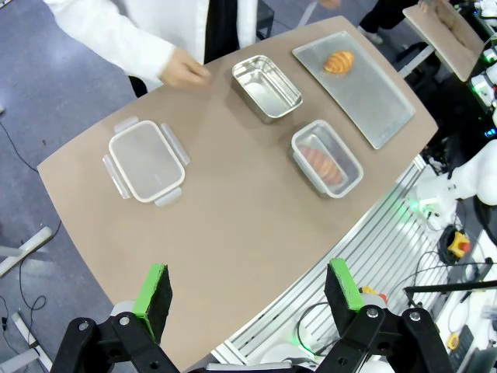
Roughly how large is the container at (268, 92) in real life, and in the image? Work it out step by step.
Physical span ~ 18.9 cm
Edges: (241, 61), (287, 113)
Apparent span = sqrt((287 - 241)**2 + (113 - 61)**2) = 69 px
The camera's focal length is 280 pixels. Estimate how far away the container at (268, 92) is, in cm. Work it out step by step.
Depth = focal length * physical span / apparent span = 280 * 18.9 / 69 = 76.7 cm
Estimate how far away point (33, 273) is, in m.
1.22
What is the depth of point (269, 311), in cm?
73.6
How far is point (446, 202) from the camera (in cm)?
83.5
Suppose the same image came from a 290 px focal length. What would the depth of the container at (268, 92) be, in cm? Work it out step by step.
Depth = focal length * physical span / apparent span = 290 * 18.9 / 69 = 79.4 cm
